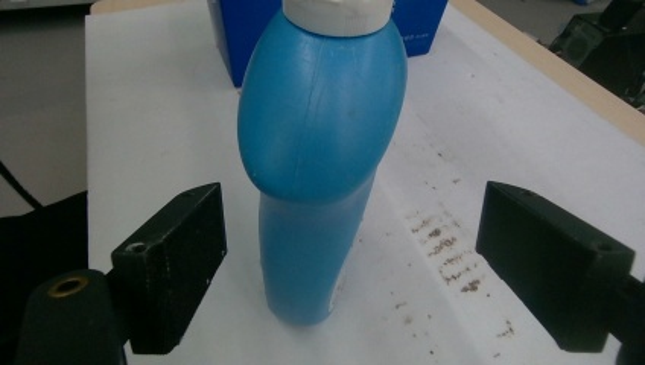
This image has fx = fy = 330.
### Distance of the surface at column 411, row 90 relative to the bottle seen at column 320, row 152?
Around 30.5 cm

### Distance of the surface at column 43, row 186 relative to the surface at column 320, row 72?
Around 125.0 cm

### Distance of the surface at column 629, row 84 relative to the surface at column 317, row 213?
Around 170.0 cm

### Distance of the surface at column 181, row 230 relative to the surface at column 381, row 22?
Around 7.4 cm

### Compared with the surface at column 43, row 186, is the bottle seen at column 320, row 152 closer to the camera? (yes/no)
Yes

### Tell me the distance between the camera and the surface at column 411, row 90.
Around 36.6 cm

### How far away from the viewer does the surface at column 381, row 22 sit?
Around 9.0 cm

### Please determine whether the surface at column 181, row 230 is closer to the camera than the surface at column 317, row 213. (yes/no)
Yes

